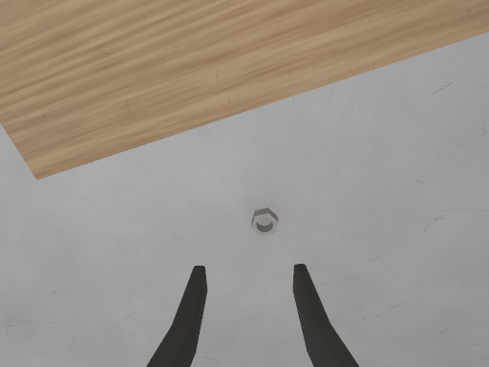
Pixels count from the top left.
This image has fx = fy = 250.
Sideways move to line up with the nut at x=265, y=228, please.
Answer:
Right by 0.9 cm.
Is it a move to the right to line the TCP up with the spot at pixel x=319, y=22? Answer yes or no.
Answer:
Yes.
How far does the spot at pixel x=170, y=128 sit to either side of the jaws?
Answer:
Left by 3.9 cm.
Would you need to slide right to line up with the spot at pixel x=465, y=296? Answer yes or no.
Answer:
Yes.
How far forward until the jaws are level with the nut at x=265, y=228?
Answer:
3.0 cm.
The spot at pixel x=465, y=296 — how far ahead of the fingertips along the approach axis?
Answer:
2.7 cm.
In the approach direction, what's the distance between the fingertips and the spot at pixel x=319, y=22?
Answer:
3.3 cm.
